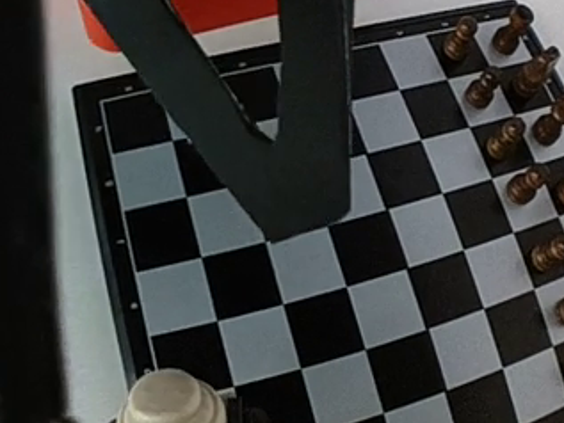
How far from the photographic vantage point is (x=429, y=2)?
37.6 centimetres

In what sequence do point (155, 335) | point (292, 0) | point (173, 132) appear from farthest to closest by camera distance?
point (173, 132), point (155, 335), point (292, 0)

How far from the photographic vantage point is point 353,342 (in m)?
0.284

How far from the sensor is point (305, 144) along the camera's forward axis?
0.106 m

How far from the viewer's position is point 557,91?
0.347 meters

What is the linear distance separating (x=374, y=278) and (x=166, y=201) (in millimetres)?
108

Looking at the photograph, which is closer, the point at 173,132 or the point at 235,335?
the point at 235,335

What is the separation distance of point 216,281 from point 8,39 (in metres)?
0.261

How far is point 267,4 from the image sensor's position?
0.344 meters

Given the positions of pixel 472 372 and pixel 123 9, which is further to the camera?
pixel 472 372

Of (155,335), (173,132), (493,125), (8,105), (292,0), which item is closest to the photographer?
(8,105)

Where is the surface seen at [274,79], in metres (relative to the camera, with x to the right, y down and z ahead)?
(-0.003, -0.072, 0.326)

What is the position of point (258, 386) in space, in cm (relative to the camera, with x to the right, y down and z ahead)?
(-0.9, 8.0, 27.3)

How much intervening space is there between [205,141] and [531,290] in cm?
24.5

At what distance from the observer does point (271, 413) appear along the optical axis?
26.9 cm

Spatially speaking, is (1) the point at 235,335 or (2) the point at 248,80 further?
(2) the point at 248,80

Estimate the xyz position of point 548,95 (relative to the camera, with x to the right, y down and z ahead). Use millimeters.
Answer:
(164, -66, 345)

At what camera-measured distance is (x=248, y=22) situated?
0.355 m

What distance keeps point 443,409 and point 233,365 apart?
10.2 centimetres

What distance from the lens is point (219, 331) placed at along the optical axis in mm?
279

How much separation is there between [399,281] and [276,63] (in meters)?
0.135

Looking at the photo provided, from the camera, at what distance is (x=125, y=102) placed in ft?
1.022

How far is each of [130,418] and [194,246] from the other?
0.695ft
